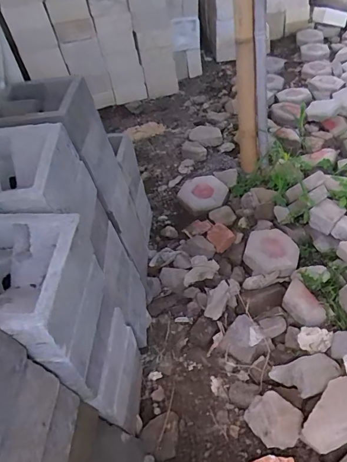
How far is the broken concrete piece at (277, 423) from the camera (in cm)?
98.7
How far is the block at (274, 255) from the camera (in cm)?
141.5
